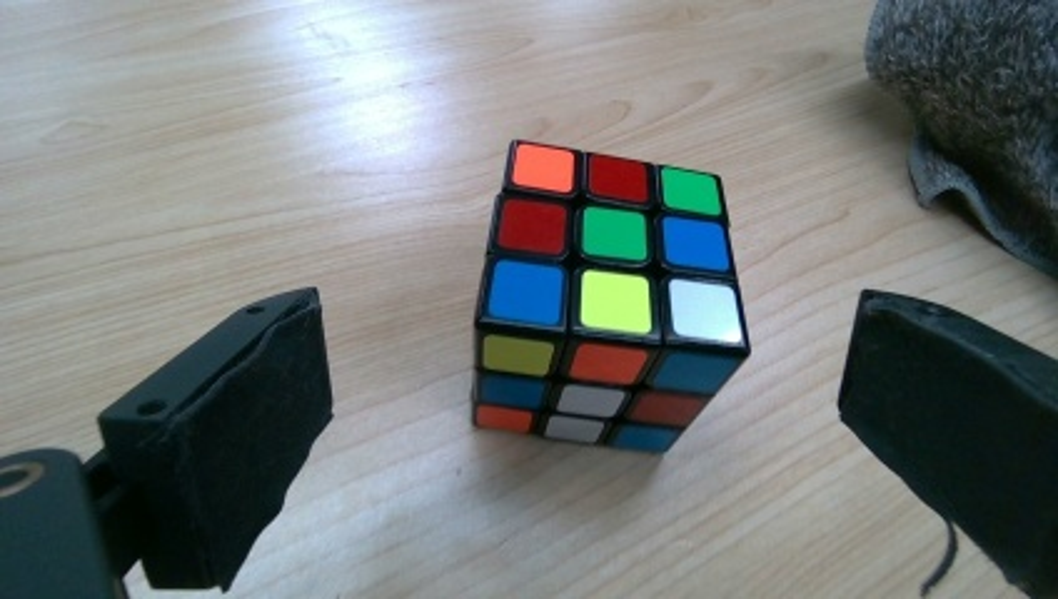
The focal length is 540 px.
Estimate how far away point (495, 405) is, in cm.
13.8
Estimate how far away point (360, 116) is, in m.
0.23
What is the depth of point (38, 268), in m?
0.17
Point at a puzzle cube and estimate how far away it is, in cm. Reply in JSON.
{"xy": [610, 298], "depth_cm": 10.3}
